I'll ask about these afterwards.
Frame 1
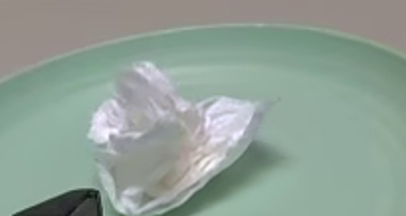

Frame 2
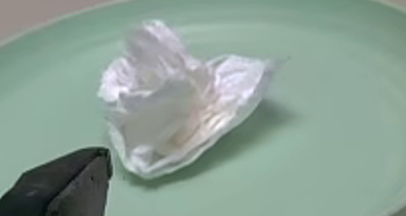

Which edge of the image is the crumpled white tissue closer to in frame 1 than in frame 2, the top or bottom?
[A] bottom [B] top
A
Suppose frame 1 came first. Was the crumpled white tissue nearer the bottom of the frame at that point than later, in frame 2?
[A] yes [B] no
A
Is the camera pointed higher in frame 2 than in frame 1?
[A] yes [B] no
B
